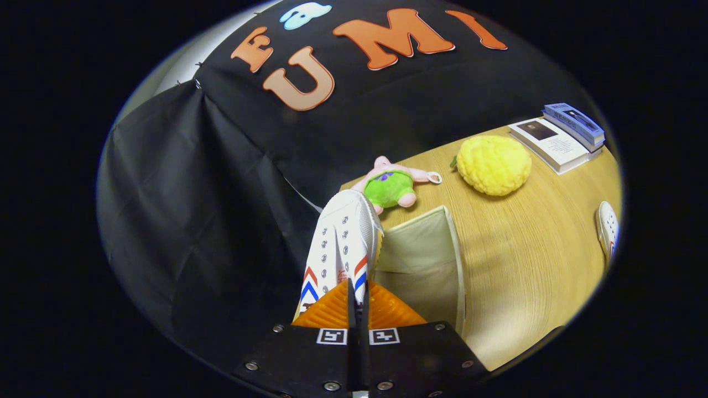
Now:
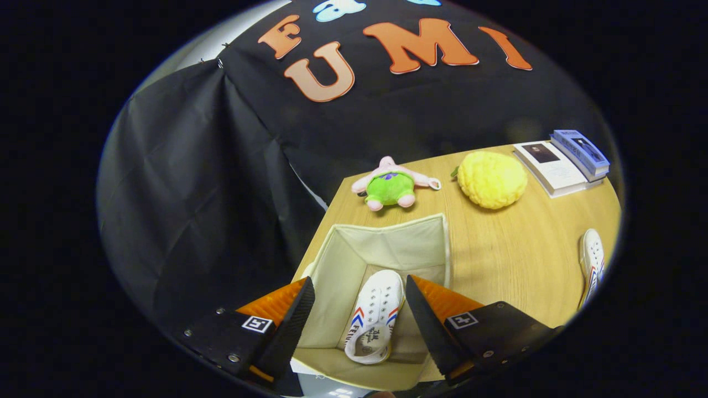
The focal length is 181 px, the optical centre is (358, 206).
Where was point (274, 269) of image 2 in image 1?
[284, 285]
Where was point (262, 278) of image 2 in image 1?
[274, 296]
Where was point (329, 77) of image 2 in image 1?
[309, 83]
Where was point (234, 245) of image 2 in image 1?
[240, 266]
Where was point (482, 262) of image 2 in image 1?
[499, 255]
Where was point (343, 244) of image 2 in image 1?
hidden
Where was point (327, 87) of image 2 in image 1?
[308, 94]
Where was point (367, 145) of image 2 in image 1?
[360, 147]
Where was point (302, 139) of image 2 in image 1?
[293, 151]
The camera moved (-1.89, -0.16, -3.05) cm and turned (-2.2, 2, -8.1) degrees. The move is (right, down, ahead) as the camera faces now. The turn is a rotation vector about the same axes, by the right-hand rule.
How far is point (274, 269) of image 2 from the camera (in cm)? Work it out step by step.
Same point in image 1: (284, 285)
Lens distortion: too large to triangulate
Depth ≈ 80.8 cm
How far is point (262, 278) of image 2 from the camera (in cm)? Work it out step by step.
Same point in image 1: (274, 296)
Lens distortion: too large to triangulate
Depth ≈ 73.0 cm
